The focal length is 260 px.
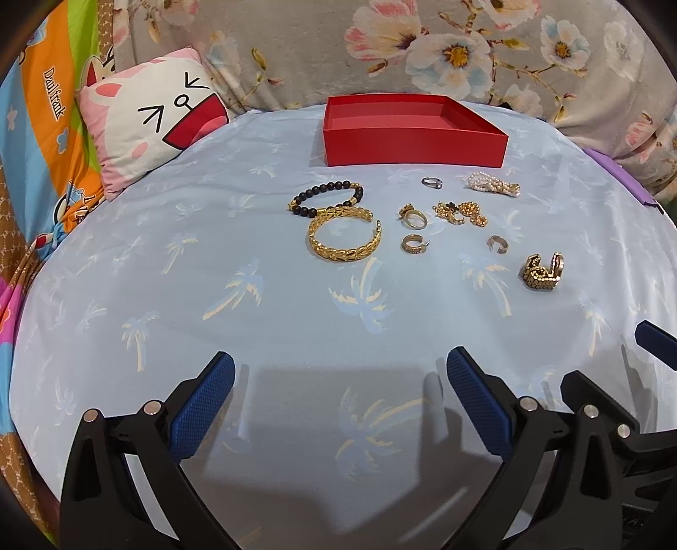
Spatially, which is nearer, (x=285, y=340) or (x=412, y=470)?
(x=412, y=470)

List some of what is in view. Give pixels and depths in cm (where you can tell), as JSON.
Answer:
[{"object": "cat pillow", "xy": [152, 121], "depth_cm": 36.9}, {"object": "bead bracelet", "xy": [328, 197]}, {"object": "red box", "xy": [413, 144], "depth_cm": 27.1}, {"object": "bangle", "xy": [345, 237]}]

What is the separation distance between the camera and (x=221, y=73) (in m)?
0.490

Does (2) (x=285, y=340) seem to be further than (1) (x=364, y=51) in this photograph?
No

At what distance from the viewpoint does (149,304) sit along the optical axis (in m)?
0.168

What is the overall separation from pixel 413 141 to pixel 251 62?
20.64 inches

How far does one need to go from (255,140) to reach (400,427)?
47.7 cm

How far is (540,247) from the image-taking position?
0.176 m

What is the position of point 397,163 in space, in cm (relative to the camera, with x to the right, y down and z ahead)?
(7.1, -13.5, 29.2)

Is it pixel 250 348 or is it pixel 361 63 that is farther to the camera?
pixel 361 63

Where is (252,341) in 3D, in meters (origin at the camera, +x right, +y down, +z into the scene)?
(-0.051, 0.039, 0.143)

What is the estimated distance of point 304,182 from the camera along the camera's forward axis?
27.4cm

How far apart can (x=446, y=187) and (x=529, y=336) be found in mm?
180

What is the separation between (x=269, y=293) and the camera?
16.8cm

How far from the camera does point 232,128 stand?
47.3 centimetres

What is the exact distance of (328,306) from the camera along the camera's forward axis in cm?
15.7

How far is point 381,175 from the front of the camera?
273mm

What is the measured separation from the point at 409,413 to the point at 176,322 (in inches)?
6.23
